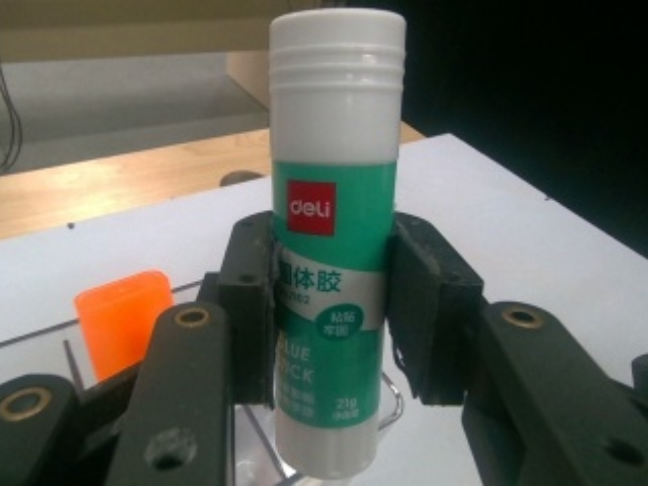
How far does the surface at (158,29) lie from the point of view of this shot? In m, please.
Answer: Its depth is about 1.35 m.
How far does the surface at (116,79) lie from the point of view of this shot? In m, please.
Answer: Its depth is about 1.93 m.
How far does the surface at (86,254) lie from the point of view of this shot? In m, please.
Answer: Its depth is about 0.26 m.
How far does the surface at (55,294) lie from the point of view of this shot? In m, please.
Answer: Its depth is about 0.24 m.
How far does the surface at (142,79) lie from the point of view of this shot? In m, please.
Answer: Its depth is about 1.98 m.
